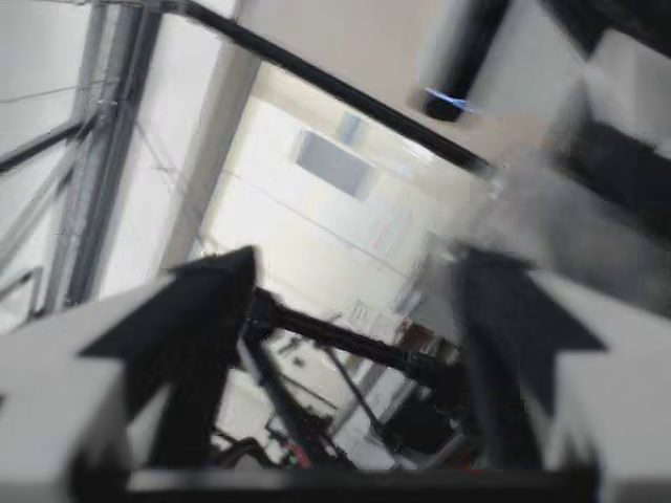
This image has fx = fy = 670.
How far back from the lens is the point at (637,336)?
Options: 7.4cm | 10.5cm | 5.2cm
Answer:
7.4cm
